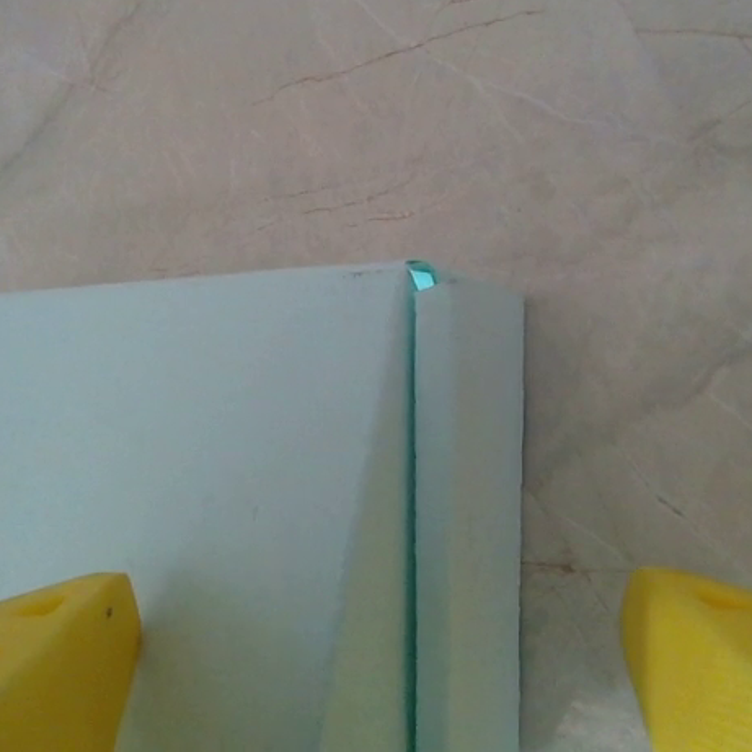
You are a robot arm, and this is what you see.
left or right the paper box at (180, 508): Left.
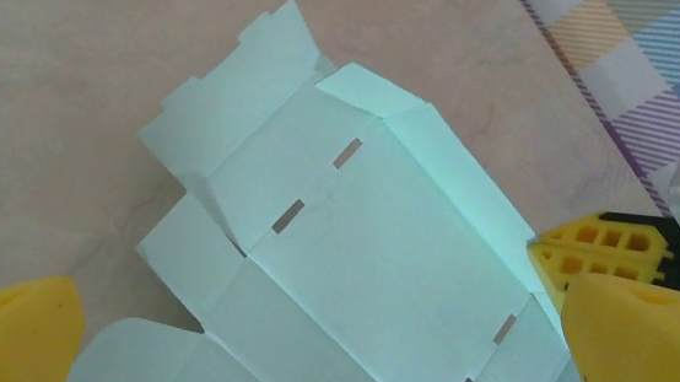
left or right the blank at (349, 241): Right.
